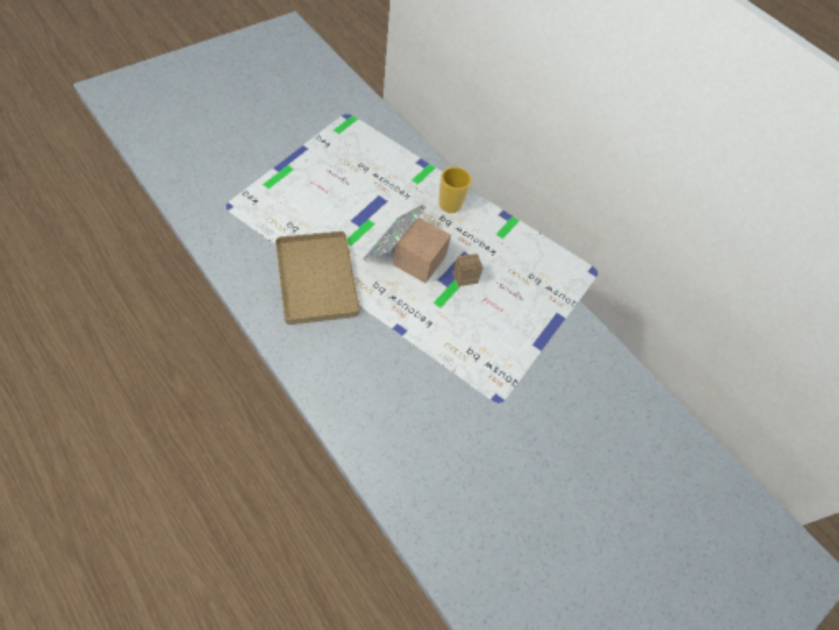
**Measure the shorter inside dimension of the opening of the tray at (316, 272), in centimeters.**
12.6cm

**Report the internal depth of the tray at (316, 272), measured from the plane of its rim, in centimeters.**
1.7cm

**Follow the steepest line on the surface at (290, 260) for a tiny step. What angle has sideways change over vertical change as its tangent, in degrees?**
90°

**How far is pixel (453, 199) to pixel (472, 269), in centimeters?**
16.7cm

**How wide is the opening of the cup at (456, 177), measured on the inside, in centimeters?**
5.1cm

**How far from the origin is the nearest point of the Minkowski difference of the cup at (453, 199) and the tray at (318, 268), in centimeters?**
20.1cm

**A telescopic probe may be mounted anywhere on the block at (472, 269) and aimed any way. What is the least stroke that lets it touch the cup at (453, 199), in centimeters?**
13.1cm

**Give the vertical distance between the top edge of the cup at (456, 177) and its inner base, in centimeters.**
7.0cm

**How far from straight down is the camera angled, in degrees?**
32°

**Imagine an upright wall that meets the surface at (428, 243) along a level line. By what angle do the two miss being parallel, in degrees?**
90°

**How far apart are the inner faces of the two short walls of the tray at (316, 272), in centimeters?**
17.4cm

